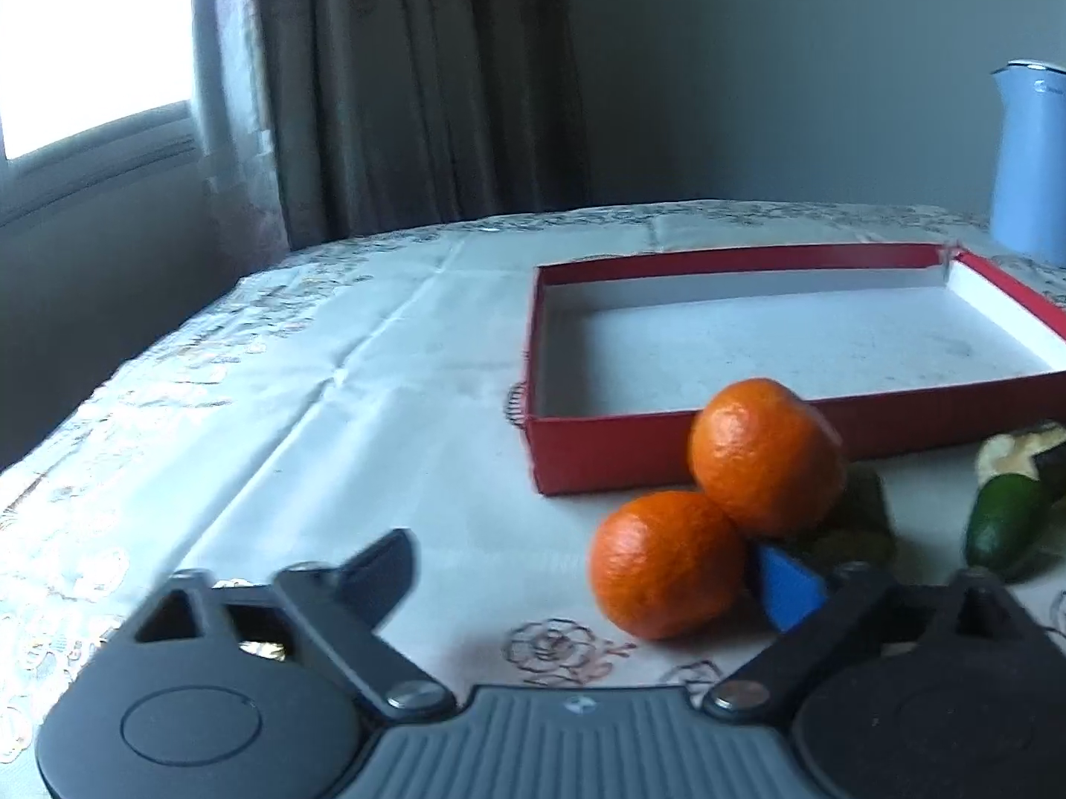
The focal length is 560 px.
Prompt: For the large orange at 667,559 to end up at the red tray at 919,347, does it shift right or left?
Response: Right.

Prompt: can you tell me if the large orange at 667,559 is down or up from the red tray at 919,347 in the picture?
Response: Down.

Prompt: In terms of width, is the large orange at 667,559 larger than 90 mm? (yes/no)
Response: No.

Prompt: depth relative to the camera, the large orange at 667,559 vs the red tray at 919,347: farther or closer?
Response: Closer.

